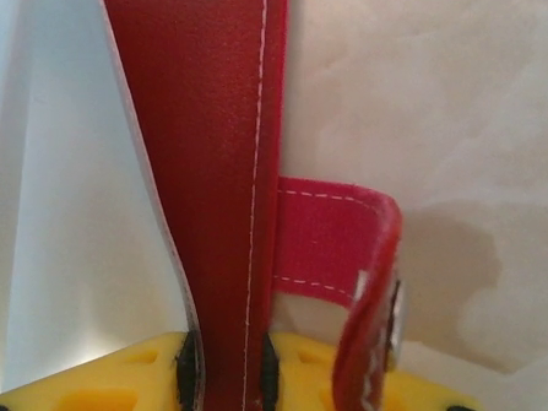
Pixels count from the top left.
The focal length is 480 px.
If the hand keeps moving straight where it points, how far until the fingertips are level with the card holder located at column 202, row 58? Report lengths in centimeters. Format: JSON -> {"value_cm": 1.8}
